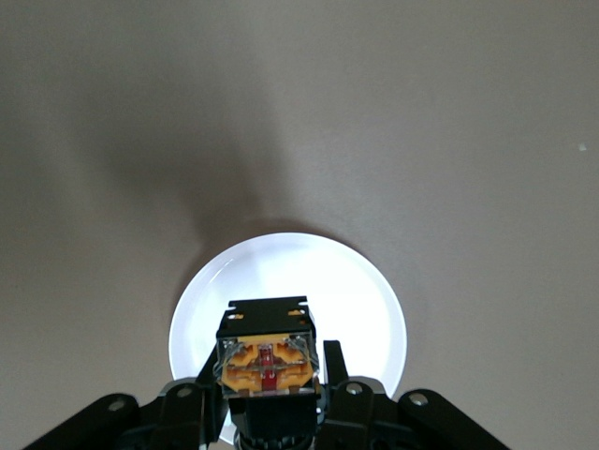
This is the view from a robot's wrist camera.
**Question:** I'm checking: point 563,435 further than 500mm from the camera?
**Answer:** nope

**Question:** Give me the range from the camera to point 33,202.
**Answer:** 272mm

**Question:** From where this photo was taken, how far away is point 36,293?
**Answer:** 282mm

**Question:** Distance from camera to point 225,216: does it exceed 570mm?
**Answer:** nope

